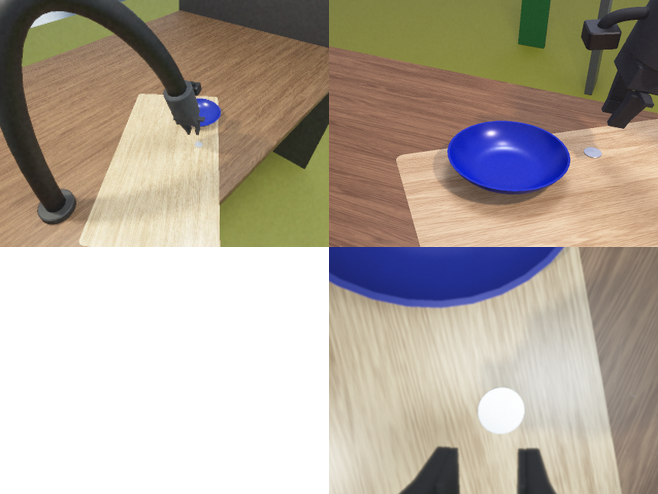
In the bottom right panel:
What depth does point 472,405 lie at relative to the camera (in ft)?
0.56

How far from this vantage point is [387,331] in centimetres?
16.5

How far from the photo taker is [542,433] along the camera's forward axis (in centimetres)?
17.6

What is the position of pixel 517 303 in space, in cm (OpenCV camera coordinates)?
(1.3, -3.6, 17.1)

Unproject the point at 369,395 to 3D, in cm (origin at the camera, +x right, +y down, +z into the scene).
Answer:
(-6.1, 1.3, 16.5)

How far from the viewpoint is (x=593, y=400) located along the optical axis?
0.587ft

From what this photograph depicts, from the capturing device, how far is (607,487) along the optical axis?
0.18 meters

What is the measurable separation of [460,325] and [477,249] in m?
0.04

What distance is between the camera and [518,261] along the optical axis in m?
0.15

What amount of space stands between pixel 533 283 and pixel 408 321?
0.07m

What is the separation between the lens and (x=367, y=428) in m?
0.17

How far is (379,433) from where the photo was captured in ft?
0.55

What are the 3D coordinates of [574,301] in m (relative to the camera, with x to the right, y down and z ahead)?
(0.046, -0.039, 0.175)

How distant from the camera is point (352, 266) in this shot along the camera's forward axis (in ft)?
0.47

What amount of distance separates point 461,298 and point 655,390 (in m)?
0.13
